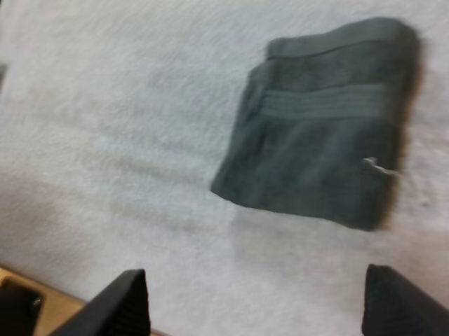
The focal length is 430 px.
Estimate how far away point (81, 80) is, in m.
0.54
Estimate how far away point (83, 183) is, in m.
0.51
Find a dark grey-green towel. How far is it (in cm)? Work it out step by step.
Pixel: (320, 113)
Edges: (297, 214), (333, 31)
Size in the image = √((333 − 297)² + (214 − 31)²) = 187 px
Physical size ≈ 16.6 cm
Depth = focal length × physical size / size in the image = 430 × 16.6 / 187 = 38.2 cm
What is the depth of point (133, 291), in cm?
9.8
